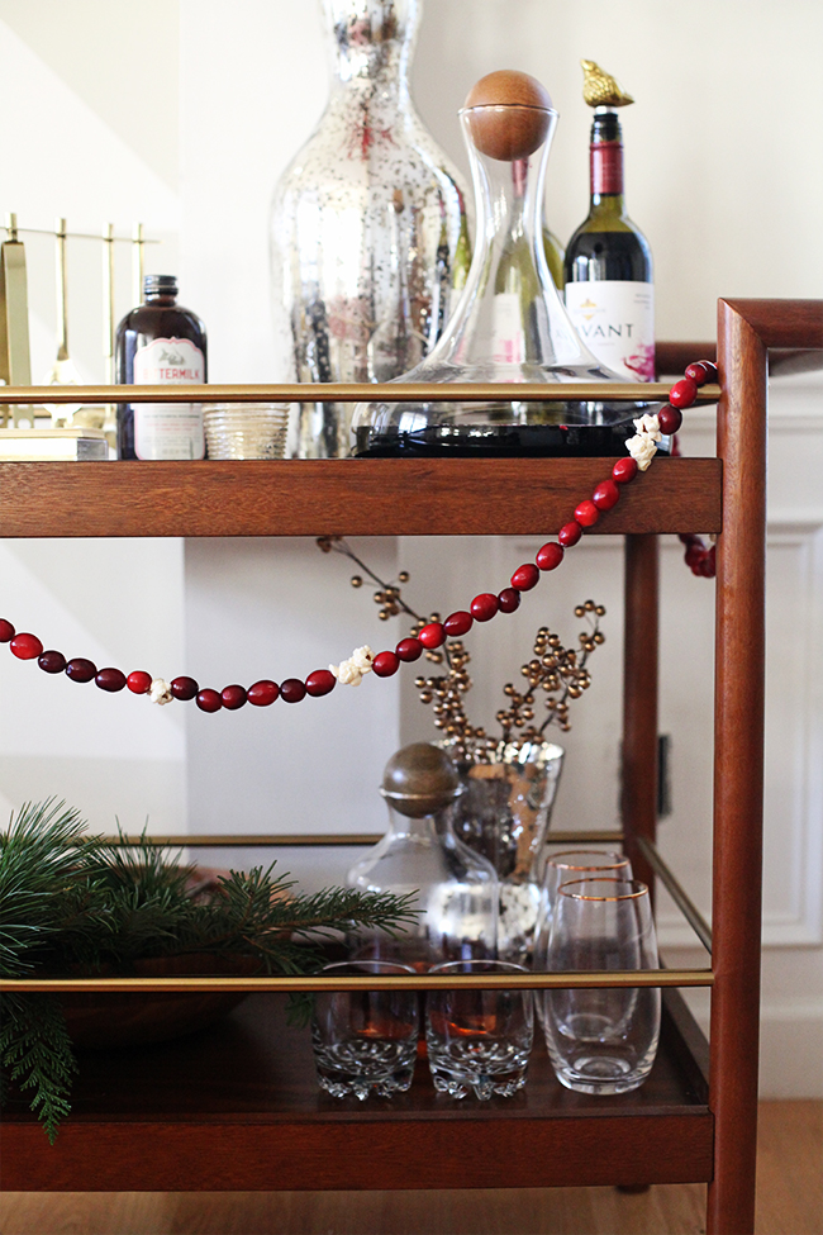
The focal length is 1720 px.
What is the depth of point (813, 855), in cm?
159.2
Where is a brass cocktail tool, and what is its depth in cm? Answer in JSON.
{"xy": [63, 359], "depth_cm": 132.9}
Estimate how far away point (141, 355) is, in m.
1.13
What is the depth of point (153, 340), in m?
1.13
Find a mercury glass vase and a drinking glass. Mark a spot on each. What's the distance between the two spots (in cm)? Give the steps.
Mercury glass vase: pixel (512, 831), depth ≈ 131.2 cm
Drinking glass: pixel (602, 1015), depth ≈ 116.6 cm
Difference across the image ≈ 11.9 cm
Depth difference = 131.2 − 116.6 = 14.6 cm
Total distance = √(difference across the image² + depth difference²) = √(11.9² + 14.6²) = 18.8 cm
